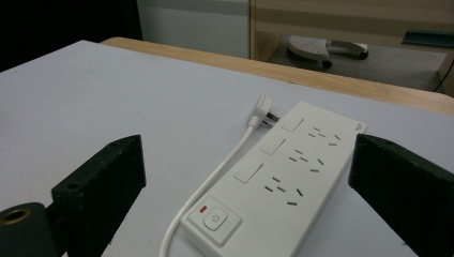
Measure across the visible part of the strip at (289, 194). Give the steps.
Physical size ≈ 8.6 cm
Edge pixels: (248, 153), (314, 219)
Size in the image = √((314 − 248)² + (219 − 153)²) = 93 px
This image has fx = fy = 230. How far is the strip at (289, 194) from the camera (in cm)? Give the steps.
Distance from the camera = focal length × physical size ÷ size in the image = 230 × 8.6 ÷ 93 = 21.3 cm
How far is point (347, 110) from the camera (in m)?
0.323
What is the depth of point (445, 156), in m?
0.253
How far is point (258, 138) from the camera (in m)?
0.291
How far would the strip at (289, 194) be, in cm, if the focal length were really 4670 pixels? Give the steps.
Distance from the camera = focal length × physical size ÷ size in the image = 4670 × 8.6 ÷ 93 = 431.8 cm
